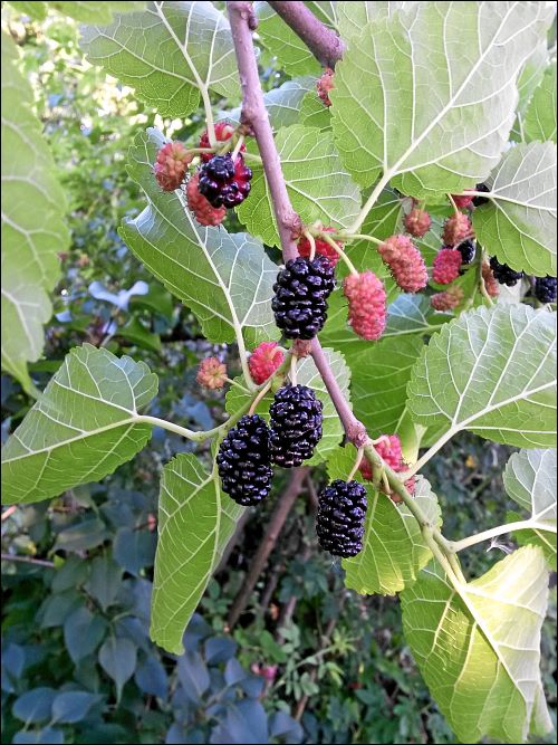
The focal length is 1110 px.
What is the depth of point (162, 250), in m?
0.327
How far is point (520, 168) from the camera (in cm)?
32.1
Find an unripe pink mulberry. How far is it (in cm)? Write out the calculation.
Pixel: (392, 460)
Edges: (382, 436), (401, 500)
Span in pixels = √((401 − 382)² + (500 − 436)²) = 67 px
True span ≈ 1.8 cm
Distance from the camera = focal length × true span / span in pixels = 1110 × 1.8 / 67 = 29.8 cm
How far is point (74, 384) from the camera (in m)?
0.308
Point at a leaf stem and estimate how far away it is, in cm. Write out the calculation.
Pixel: (498, 532)
Edges: (446, 545), (555, 525)
Span in pixels = √((555 − 446)² + (545 − 525)²) = 111 px
True span ≈ 3.0 cm
Distance from the camera = focal length × true span / span in pixels = 1110 × 3.0 / 111 = 30.0 cm
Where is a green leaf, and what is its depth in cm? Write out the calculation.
Pixel: (201, 257)
Edges: (130, 152), (266, 340)
Span in pixels = √((266 − 130)² + (340 − 152)²) = 232 px
True span ≈ 6.9 cm
Distance from the camera = focal length × true span / span in pixels = 1110 × 6.9 / 232 = 33.0 cm
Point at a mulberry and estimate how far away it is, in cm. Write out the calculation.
Pixel: (246, 461)
Edges: (244, 505), (248, 414)
Span in pixels = √((248 − 244)² + (505 − 414)²) = 91 px
True span ≈ 2.3 cm
Distance from the camera = focal length × true span / span in pixels = 1110 × 2.3 / 91 = 28.1 cm
